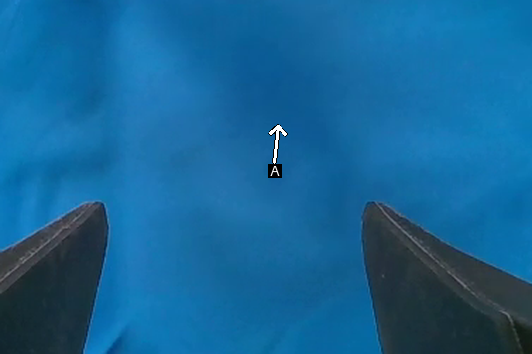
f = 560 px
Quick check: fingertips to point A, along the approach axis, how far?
7.6cm
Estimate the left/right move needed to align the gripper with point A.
right: 1.8cm
